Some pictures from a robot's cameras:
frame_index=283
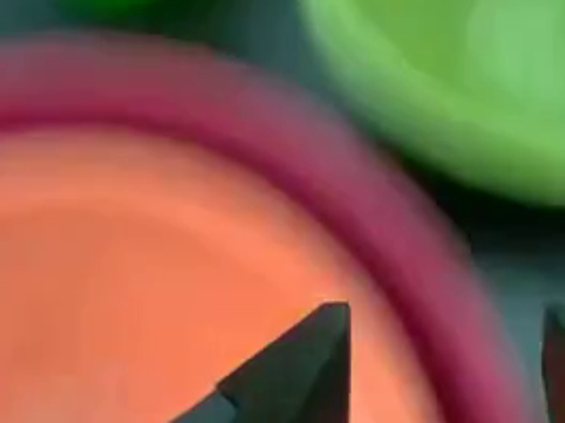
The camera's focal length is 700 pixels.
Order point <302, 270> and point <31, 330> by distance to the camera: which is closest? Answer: Point <302, 270>.
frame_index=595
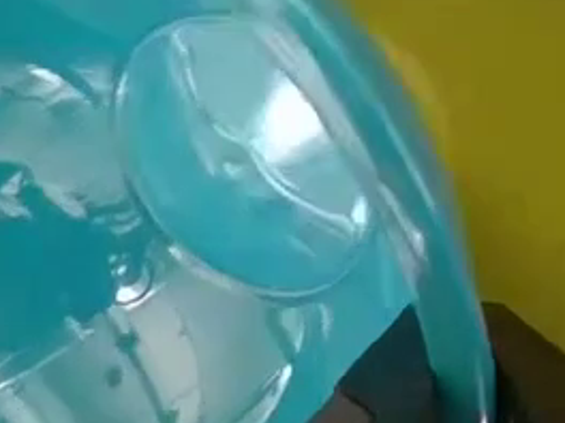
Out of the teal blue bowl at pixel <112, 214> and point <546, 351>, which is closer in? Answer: Point <546, 351>.
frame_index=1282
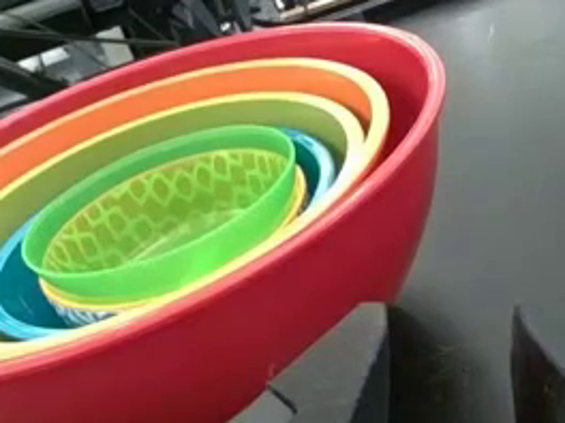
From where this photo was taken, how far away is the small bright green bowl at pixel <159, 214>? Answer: 36.5 cm.
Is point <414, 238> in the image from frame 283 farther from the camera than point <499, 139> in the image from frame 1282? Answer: Nope.
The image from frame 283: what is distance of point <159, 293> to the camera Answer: 23.0 cm.
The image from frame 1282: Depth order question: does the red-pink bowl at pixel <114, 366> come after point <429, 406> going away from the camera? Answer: Nope.
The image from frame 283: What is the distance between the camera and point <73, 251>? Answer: 23.6 cm.
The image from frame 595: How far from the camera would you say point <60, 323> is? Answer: 15.0 cm.
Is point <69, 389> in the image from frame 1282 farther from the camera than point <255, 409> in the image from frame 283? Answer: Yep.
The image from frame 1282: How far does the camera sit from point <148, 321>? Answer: 19.3 cm.
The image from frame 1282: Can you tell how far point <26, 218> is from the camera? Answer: 35.5 cm.
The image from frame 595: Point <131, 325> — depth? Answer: 14.9 cm.
